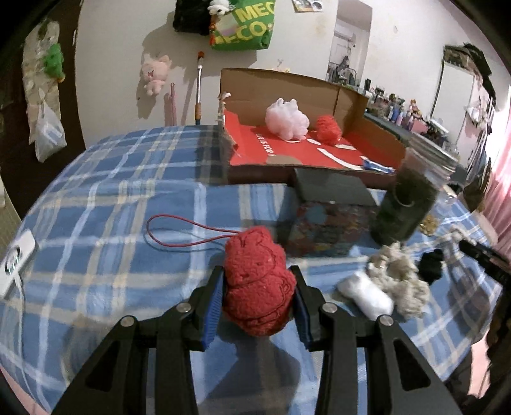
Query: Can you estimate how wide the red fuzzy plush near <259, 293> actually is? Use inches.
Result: 1.5 in
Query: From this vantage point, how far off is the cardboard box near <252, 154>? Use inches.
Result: 11.7 in
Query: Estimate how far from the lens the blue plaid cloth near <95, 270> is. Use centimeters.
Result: 12.7 cm
